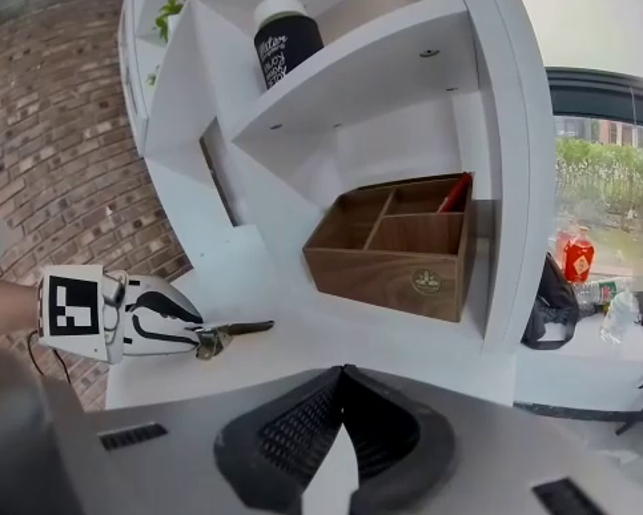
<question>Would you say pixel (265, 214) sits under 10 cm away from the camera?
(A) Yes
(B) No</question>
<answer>B</answer>
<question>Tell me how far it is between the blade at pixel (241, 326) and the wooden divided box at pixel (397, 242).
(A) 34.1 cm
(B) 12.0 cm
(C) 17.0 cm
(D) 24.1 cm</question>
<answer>D</answer>
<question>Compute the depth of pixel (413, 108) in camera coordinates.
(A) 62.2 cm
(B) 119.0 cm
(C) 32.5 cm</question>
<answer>C</answer>
